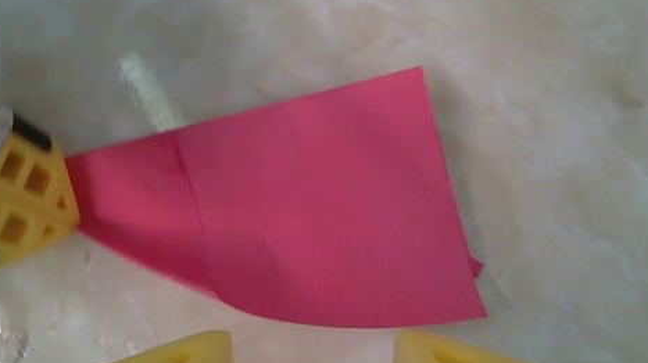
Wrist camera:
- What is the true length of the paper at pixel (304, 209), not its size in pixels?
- 12.2 centimeters
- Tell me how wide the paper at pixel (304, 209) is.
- 8.7 centimeters
